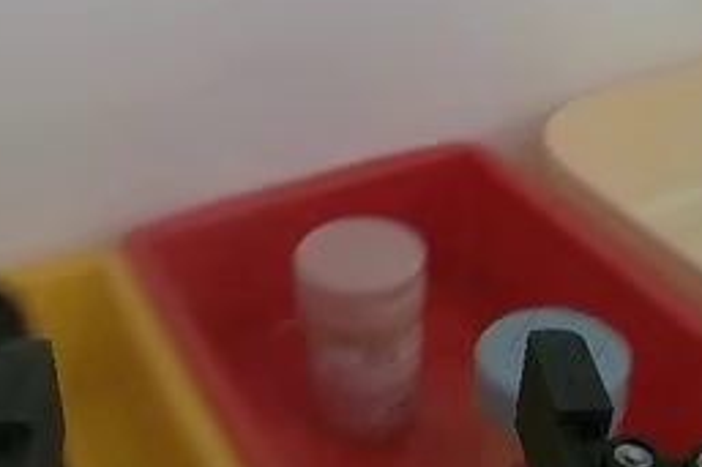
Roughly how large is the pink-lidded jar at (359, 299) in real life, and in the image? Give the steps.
True size ≈ 9.2 cm
Edges: (359, 217), (359, 435)
Size in the image = 435 - 217 = 218 px
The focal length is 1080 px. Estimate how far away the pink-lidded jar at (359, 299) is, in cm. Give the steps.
Depth = focal length × true size / size in the image = 1080 × 9.2 / 218 = 45.6 cm
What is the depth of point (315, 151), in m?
0.494
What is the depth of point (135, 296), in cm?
44.2
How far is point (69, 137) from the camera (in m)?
0.439
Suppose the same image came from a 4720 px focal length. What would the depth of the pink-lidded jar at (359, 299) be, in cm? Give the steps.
Depth = focal length × true size / size in the image = 4720 × 9.2 / 218 = 199.2 cm
